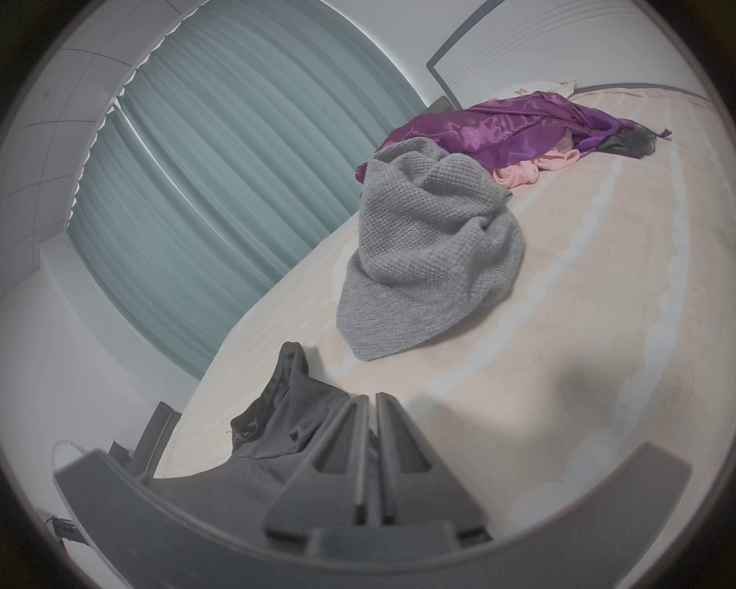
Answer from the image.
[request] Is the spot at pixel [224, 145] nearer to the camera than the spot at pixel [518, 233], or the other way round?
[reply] The spot at pixel [518, 233]
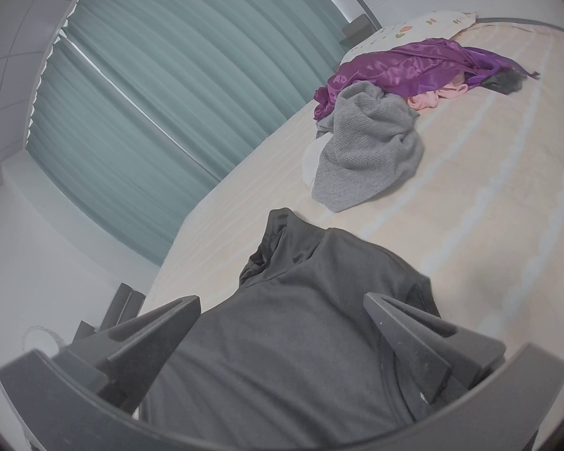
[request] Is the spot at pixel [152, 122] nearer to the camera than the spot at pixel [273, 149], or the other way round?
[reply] The spot at pixel [273, 149]
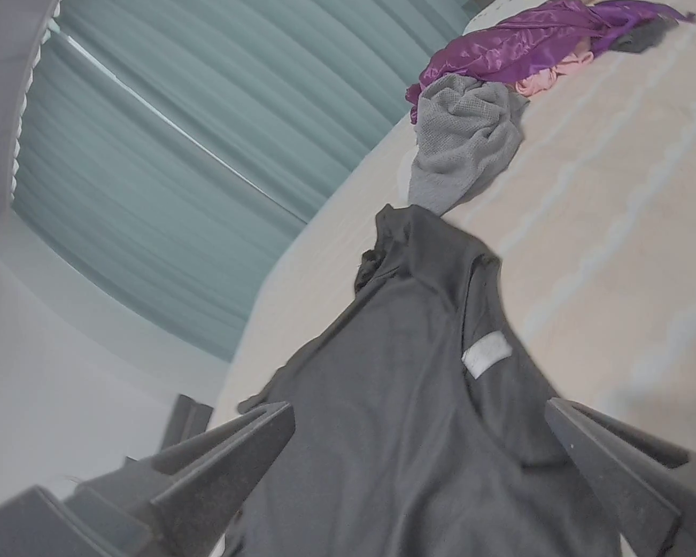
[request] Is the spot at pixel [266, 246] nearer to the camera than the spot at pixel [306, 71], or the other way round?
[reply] The spot at pixel [306, 71]
